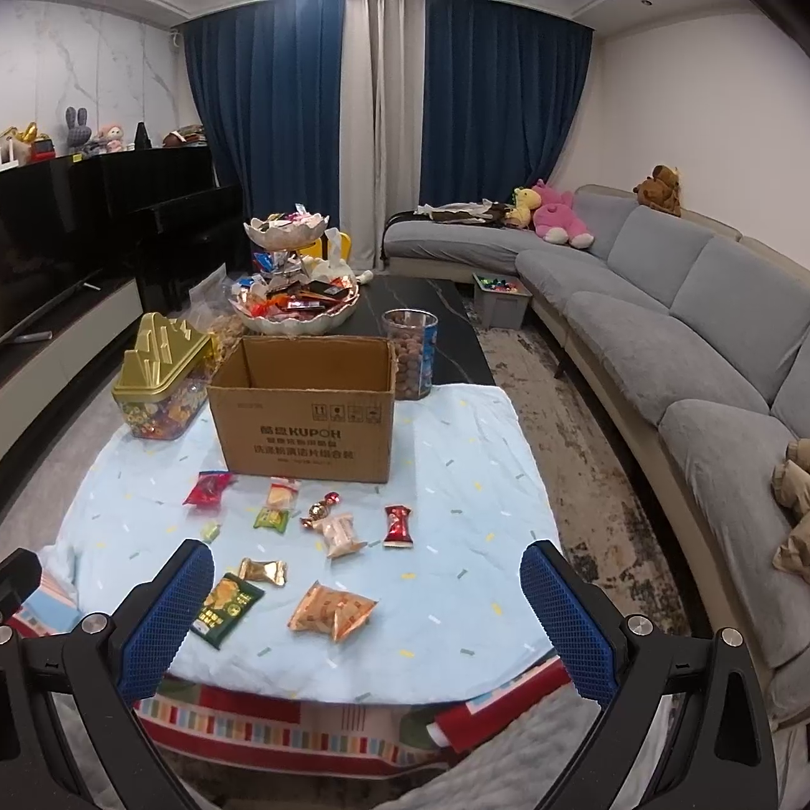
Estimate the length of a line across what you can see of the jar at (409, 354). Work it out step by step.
Real size ≈ 17.2 cm
Opposite edges: (409, 308), (409, 400)
Apparent size = 400 − 308 = 92 px
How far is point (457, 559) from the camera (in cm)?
43.3
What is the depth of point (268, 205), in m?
2.451
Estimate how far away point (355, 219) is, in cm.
249.3
